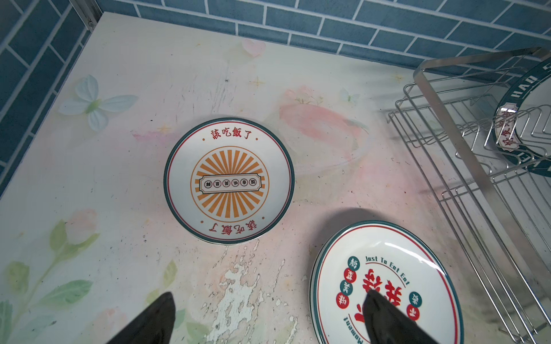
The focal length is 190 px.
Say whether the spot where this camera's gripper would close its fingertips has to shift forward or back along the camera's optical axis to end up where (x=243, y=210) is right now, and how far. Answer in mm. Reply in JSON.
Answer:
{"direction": "forward", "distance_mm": 178}

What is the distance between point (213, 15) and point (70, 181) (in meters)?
0.41

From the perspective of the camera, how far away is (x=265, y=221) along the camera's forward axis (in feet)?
0.86

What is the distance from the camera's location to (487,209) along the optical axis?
356 mm

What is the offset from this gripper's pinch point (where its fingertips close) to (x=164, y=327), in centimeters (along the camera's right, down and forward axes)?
(-4.2, 0.2, -1.5)

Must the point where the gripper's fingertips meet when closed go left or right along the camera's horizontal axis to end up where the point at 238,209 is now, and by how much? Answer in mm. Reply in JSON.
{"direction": "left", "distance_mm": 41}

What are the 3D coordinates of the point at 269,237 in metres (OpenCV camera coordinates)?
(0.002, 0.070, 0.294)

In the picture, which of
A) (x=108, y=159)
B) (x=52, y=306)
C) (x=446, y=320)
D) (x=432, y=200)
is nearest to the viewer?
(x=52, y=306)

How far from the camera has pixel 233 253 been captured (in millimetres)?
280

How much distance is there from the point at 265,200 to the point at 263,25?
39.6cm

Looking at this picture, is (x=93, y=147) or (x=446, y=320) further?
(x=93, y=147)

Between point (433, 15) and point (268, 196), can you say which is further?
point (433, 15)

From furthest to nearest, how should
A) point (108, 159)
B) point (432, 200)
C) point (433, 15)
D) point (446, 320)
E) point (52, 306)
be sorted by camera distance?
1. point (433, 15)
2. point (432, 200)
3. point (108, 159)
4. point (446, 320)
5. point (52, 306)

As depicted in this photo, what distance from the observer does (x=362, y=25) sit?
1.383 ft

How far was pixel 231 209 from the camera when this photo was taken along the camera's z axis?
10.65 inches

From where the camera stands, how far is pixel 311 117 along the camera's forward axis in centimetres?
37.9

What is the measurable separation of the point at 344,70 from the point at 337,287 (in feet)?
1.37

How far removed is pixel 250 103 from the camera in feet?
1.22

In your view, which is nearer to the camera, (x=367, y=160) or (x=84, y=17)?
(x=367, y=160)

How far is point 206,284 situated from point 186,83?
0.34 metres

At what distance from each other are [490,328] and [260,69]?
56.7 centimetres

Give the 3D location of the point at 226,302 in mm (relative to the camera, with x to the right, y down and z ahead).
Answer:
(-55, 143, 259)

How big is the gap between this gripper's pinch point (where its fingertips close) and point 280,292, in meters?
0.20

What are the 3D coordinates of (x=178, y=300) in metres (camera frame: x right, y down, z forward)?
(-0.118, 0.137, 0.253)

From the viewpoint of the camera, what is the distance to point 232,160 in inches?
11.59

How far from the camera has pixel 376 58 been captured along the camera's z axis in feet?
1.58

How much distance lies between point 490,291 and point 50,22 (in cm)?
87.8
